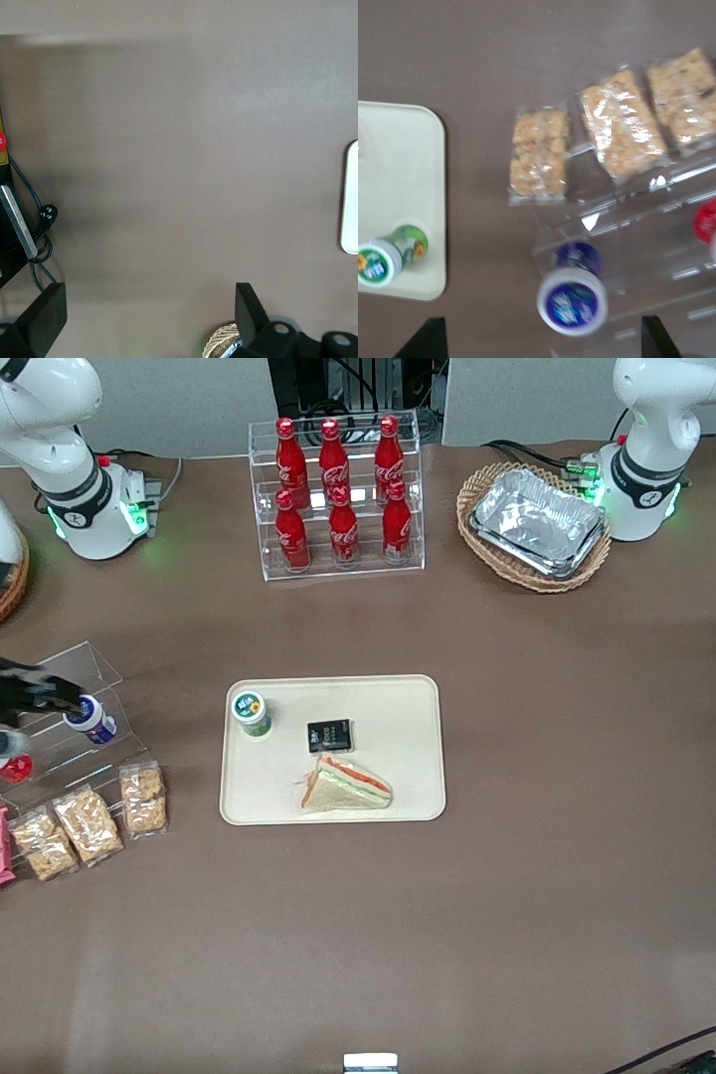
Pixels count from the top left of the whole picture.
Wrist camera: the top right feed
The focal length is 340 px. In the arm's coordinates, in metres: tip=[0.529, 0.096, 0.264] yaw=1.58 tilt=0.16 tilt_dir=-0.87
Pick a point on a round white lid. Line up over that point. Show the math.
Round white lid: pixel (376, 263)
Going straight down, the gripper lands at: (588, 197)
Gap right in the picture ≈ -0.244 m
Gap up in the picture ≈ -0.065 m
Picture right, in the arm's axes = (cos(yaw), sin(yaw)) = (cos(1.58), sin(1.58)) = (-0.009, 1.000)
Picture up, in the arm's axes = (-sin(yaw), cos(yaw)) = (-1.000, -0.009)
Move = gap right · picture right + gap up · picture up = -0.244 · (-0.009, 1.000) + (-0.065) · (-1.000, -0.009) = (0.067, -0.243) m
Target = tip + move = (0.529, 0.096) + (0.067, -0.243) = (0.596, -0.147) m
Distance to move = √(0.067² + (-0.243)²) = 0.252 m
Lined up already (within 0.02 m)? 0.252 ≥ 0.02, so no
